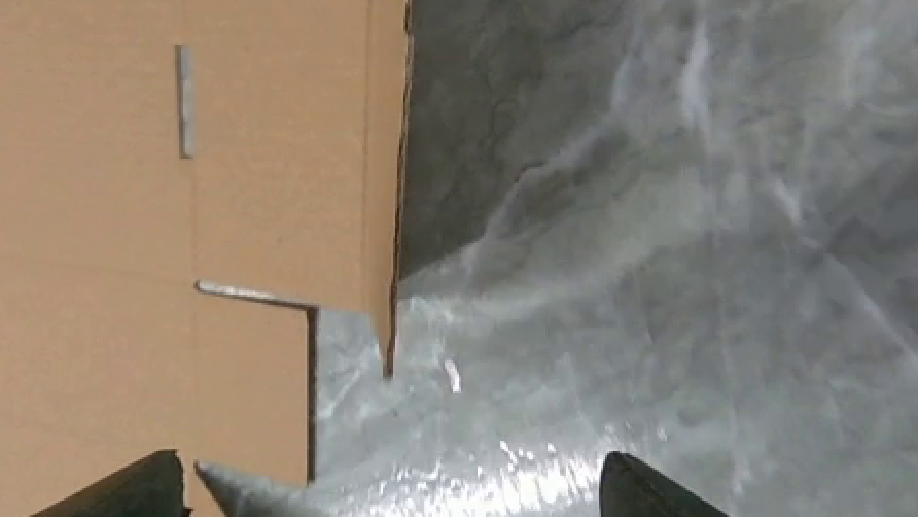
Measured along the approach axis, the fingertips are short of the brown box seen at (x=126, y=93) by 5.0 inches.
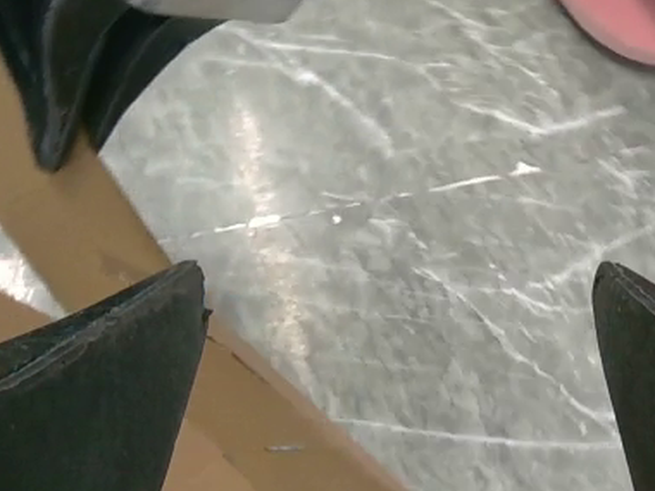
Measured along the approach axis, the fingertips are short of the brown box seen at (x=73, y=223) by 3.2 inches.
